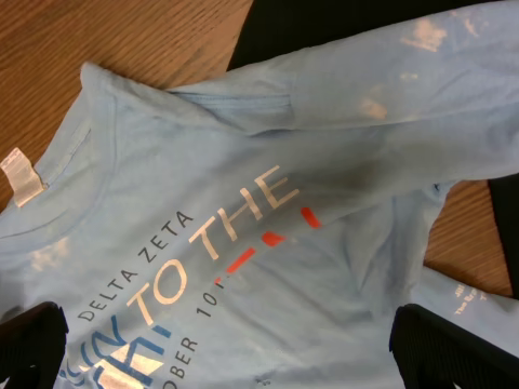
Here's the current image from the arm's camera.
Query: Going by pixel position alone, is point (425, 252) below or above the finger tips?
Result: above
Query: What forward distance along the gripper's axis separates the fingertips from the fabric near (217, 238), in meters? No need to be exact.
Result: 0.17 m
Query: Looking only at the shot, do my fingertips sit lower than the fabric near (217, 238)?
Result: yes
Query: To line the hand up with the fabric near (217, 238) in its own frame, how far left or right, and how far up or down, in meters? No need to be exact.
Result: 0.01 m left and 0.08 m down
